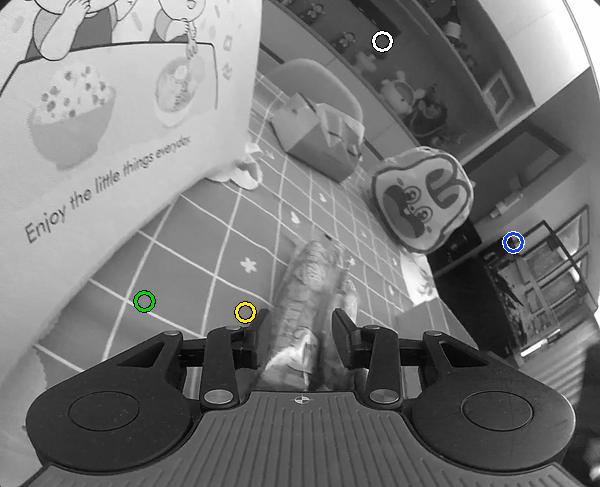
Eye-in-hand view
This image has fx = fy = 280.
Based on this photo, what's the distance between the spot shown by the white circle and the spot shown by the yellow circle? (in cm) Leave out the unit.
153.4
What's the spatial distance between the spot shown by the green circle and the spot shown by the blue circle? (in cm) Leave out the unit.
254.1
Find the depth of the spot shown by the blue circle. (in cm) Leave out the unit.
185.6
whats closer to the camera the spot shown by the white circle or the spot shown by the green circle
spot shown by the green circle
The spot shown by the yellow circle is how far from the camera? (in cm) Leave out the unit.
18.9
